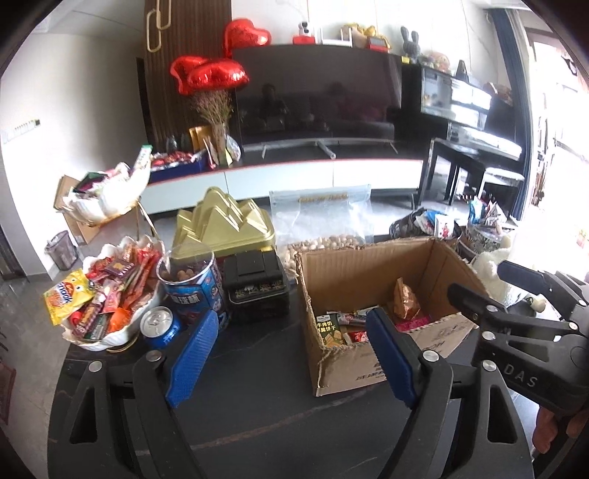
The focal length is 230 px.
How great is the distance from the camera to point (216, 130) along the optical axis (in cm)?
126.3

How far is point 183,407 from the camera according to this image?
25.8 cm

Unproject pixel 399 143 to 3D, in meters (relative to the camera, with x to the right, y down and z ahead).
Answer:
(0.847, -0.842, 1.498)

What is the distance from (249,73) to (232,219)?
1.27m

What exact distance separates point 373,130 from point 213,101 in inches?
44.80

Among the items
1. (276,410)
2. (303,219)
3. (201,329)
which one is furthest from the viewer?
(303,219)

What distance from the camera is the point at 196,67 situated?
86.9 centimetres

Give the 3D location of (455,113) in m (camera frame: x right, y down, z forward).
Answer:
(1.305, -1.092, 1.191)

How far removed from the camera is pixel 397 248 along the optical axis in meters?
0.32

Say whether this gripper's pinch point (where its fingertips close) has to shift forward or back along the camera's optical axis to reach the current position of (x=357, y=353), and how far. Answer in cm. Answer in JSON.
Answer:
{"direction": "forward", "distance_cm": 6.4}

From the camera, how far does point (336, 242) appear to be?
1.570ft

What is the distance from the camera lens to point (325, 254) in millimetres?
305

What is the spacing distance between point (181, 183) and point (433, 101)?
1831 mm

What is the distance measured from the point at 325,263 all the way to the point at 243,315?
0.574 feet

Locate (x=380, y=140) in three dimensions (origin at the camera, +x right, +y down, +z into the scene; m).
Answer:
(0.676, -0.839, 1.479)

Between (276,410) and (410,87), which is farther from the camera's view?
(410,87)

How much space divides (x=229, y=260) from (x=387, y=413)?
0.37 meters

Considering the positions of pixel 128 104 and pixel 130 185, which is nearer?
pixel 130 185

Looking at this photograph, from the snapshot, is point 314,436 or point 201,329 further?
point 314,436

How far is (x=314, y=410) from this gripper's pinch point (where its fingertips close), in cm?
23.4

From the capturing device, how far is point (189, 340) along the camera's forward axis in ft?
0.29

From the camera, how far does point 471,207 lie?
47.3cm

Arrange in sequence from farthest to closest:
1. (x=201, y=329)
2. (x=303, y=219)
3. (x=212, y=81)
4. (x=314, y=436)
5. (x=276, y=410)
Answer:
(x=212, y=81), (x=303, y=219), (x=276, y=410), (x=314, y=436), (x=201, y=329)

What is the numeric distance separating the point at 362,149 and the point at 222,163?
3.145 feet

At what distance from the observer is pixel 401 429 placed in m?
0.22

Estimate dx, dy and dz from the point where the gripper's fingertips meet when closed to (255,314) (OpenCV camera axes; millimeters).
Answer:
(-63, 77, 253)

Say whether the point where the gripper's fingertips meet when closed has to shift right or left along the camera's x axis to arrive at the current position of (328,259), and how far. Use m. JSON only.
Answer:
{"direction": "right", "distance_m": 0.051}
